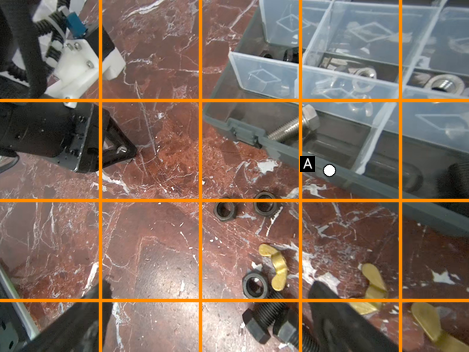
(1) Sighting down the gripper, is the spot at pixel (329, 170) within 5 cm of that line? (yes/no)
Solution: No.
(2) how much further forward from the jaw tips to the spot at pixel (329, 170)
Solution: 7.9 cm.
